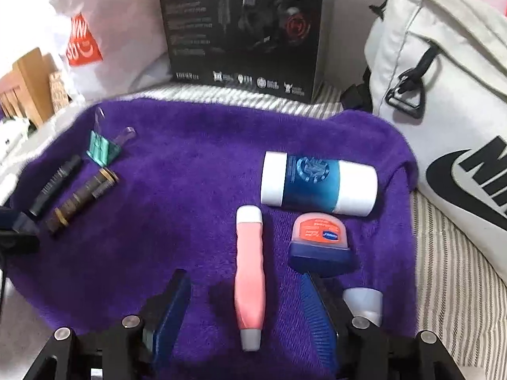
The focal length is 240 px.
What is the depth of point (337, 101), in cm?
28.1
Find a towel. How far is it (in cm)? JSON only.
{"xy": [177, 205], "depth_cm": 17.5}
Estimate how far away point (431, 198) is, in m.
0.166
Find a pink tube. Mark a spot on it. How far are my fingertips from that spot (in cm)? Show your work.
Where the fingertips would meet: pixel (248, 280), depth ≈ 12.9 cm
Pink tube: pixel (249, 280), depth ≈ 12.8 cm
Ahead = object depth - fingertip depth = 12.8 - 12.9 = -0.1 cm
Right of the fingertips ≈ 0.1 cm
Down from the fingertips ≈ 0.0 cm
Total distance = √(ahead² + right² + down²) = √((-0.1)² + 0.1² + 0.0²) = 0.1 cm
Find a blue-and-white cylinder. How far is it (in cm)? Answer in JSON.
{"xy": [318, 189], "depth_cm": 14.4}
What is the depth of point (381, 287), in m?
0.118
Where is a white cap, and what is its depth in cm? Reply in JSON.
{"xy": [363, 300], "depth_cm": 10.7}
